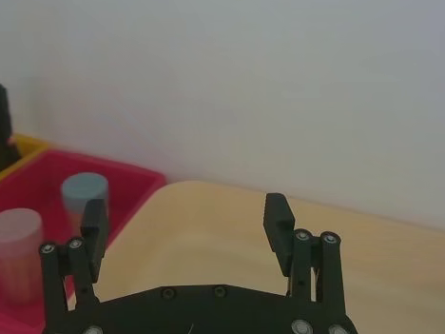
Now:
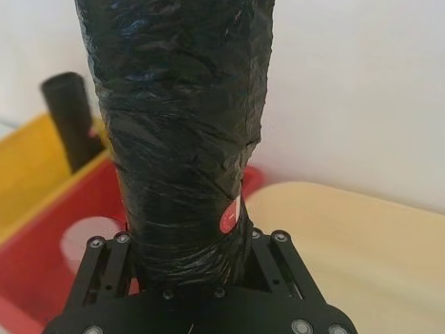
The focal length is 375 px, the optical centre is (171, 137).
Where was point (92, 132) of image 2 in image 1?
[10, 141]
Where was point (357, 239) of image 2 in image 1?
[238, 228]
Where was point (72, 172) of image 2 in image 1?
out of view
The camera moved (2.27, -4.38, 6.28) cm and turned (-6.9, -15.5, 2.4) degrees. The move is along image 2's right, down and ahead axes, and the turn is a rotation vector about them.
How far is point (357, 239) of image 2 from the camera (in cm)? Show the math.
Same point in image 1: (238, 228)
Lens distortion: small
Without the rotation = (238, 228) rotated by (6.9, 15.5, -2.4) degrees = (351, 182)
Shift in y = 182 - 239 = -57 px
Pixels from centre = 182 - 137 = 45 px
Depth = (focal length * move down - pixels from centre * move ahead) / shift = (375 * (-4.38) - 45 * 6.28) / (-57) = (-1642.5 - 282.6) / (-57) = -1925.1 / (-57) = 33.8 cm
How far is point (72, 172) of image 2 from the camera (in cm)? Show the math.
Same point in image 1: out of view, so can't triangulate
Depth by eye ~ 46.3 cm
